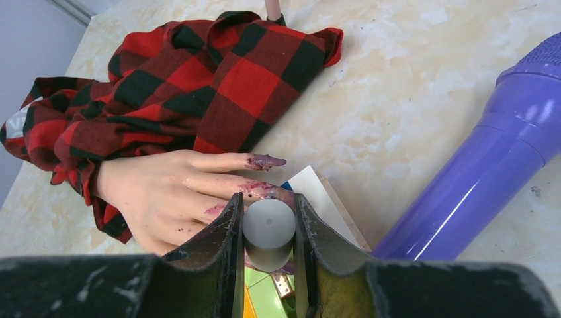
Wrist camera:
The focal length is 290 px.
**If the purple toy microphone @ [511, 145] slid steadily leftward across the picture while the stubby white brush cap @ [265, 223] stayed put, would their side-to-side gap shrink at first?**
Yes.

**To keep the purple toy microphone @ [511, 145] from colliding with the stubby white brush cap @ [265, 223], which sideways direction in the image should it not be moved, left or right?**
Left.

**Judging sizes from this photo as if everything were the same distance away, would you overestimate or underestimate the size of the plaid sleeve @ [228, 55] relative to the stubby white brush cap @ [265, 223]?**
Underestimate.

